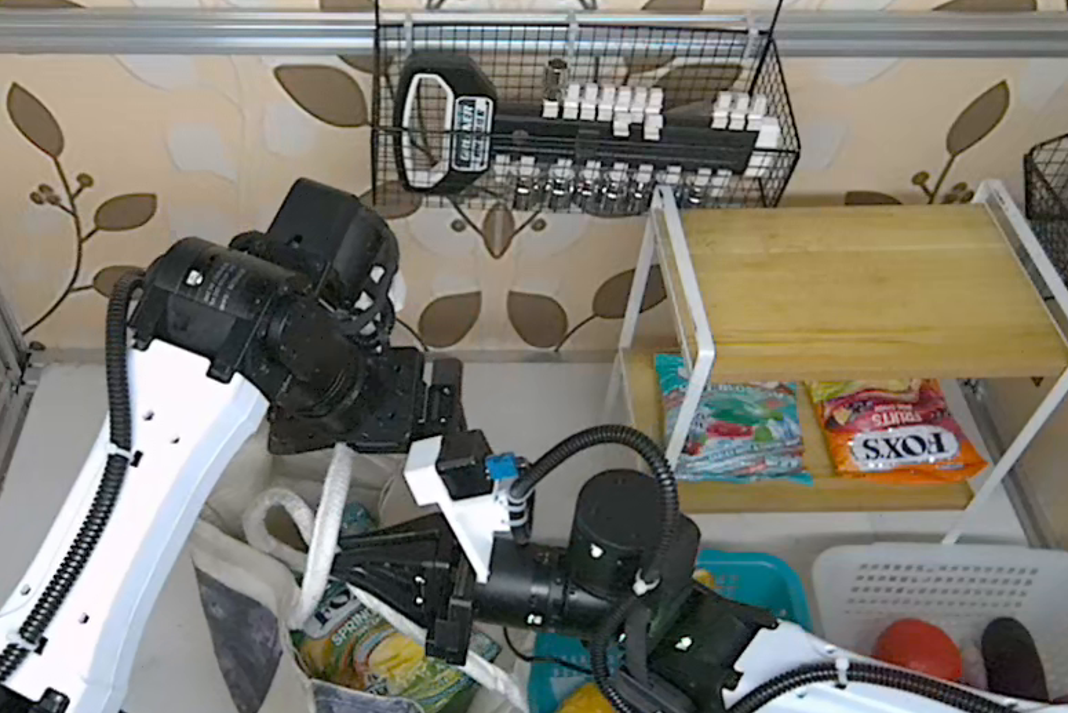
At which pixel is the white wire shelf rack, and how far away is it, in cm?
(790, 346), 77.6 cm
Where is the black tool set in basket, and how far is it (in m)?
(589, 149), 0.852 m
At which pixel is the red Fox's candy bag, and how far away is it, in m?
(875, 428), 0.914 m
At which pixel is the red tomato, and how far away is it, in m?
(918, 640), 0.936 m
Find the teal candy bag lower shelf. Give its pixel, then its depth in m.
(739, 433), 0.902 m
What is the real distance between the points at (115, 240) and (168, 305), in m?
0.688
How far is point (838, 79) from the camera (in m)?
0.990
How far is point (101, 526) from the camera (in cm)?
47.6
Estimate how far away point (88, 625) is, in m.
0.467
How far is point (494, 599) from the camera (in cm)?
63.4
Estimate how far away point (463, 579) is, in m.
0.619
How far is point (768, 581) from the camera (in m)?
0.921
